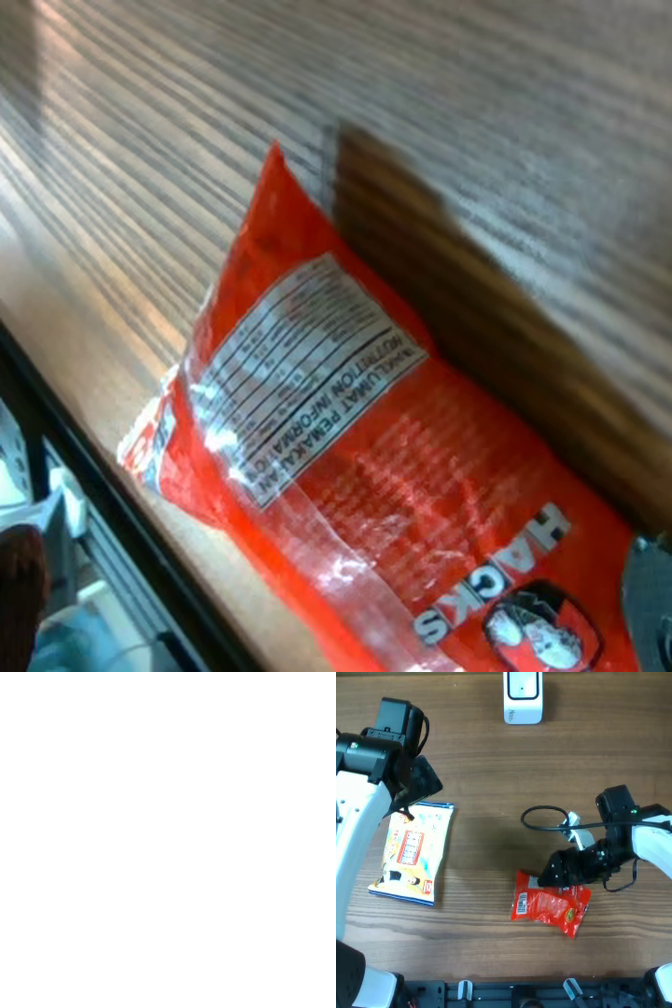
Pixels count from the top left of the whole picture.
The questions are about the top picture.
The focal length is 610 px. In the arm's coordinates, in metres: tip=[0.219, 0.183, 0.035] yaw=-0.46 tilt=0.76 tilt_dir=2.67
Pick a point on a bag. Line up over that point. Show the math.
Bag: pixel (359, 467)
Going straight down, the gripper lands at: (401, 505)
Gap right in the image ≈ -0.009 m
Gap up in the image ≈ 0.005 m
Image right, in the arm's axes = (cos(yaw), sin(yaw)) = (cos(-0.46), sin(-0.46)) = (0.896, -0.444)
Image up, in the arm's axes = (-sin(yaw), cos(yaw)) = (0.444, 0.896)
Move = gap right * image right + gap up * image up = -0.009 * (0.896, -0.444) + 0.005 * (0.444, 0.896) = (-0.006, 0.008) m
New position = tip + move = (0.219, 0.183) + (-0.006, 0.008) = (0.213, 0.191) m
Length of the move = sqrt((-0.006)^2 + 0.008^2) = 0.010 m
Lined up already (within 0.02 m)? 0.010 < 0.02, so yes
